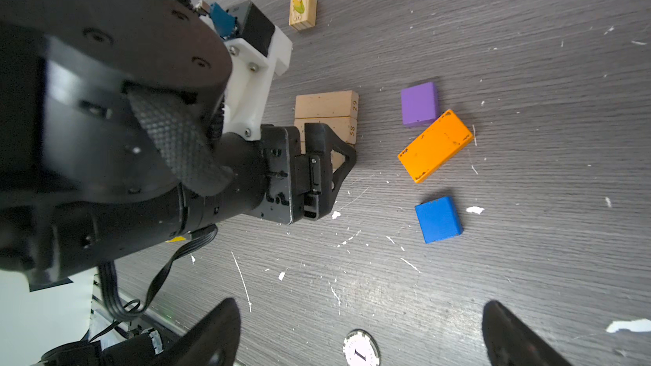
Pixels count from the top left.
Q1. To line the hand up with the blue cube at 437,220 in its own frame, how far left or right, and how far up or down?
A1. right 2.5 inches, then down 1.8 inches

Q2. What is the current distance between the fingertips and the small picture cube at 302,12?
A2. 12.0 inches

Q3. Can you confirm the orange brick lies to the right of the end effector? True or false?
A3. true

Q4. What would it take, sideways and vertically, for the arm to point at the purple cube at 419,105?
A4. right 2.1 inches, then up 1.1 inches

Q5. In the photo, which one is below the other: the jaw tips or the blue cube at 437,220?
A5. the jaw tips

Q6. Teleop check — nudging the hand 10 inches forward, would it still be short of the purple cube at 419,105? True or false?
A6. false

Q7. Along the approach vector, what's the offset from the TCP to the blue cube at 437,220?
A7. 4.3 inches

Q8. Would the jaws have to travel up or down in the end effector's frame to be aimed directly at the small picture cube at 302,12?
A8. up

